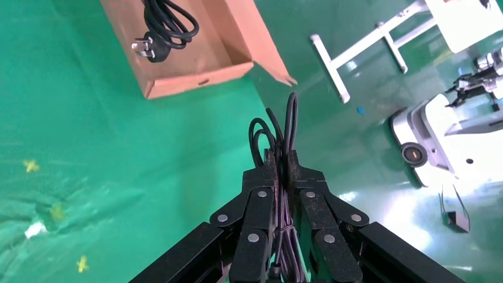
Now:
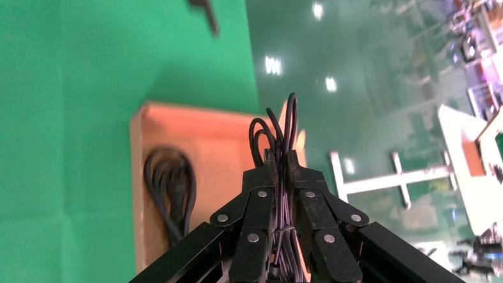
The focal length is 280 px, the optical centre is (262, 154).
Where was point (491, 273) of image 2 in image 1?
[484, 92]
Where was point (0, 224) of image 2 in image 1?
[21, 16]
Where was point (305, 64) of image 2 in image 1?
out of view
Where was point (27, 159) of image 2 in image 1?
out of view
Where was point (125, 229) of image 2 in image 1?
[105, 25]
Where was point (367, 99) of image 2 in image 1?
out of view
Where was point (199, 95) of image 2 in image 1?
out of view
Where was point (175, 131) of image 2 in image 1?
out of view
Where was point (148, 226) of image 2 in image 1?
[121, 21]
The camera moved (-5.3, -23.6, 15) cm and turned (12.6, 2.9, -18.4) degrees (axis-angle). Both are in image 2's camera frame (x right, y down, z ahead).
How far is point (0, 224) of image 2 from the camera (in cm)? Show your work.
Match in image 1: (21, 16)
Lens distortion: small
Without the rotation = (21, 16) rotated by (-12.6, -2.9, 18.4) degrees = (67, 17)
Parallax in y = 17 - 224 = -207 px
Pixels from centre = 17 - 154 = -137 px
Depth = (focal length · move down - pixels from centre · move ahead) / parallax = (280 · (-23.6) - (-137) · 15) / (-207) = (-6608 - (-2055)) / (-207) = -4553 / (-207) = 22.0 cm
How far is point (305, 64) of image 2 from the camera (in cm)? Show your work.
Match in image 1: out of view, so can't triangulate
Depth by eye ≈ 179.5 cm
